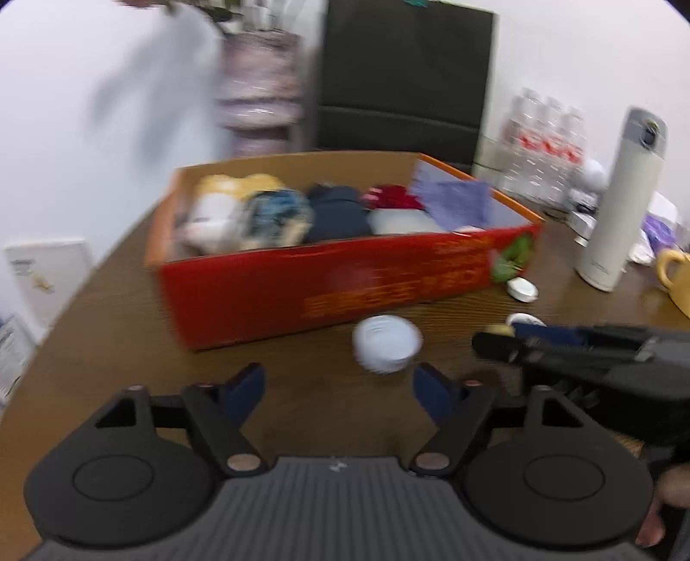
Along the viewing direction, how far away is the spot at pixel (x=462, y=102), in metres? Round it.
0.39 metres
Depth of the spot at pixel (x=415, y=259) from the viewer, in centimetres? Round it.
22 centimetres
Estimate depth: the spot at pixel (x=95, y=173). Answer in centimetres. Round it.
52 centimetres
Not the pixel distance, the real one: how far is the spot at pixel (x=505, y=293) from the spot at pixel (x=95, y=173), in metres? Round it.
0.78 metres
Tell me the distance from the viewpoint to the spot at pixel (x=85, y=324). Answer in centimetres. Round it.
21 centimetres
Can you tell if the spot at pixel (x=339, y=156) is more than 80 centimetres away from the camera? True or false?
false
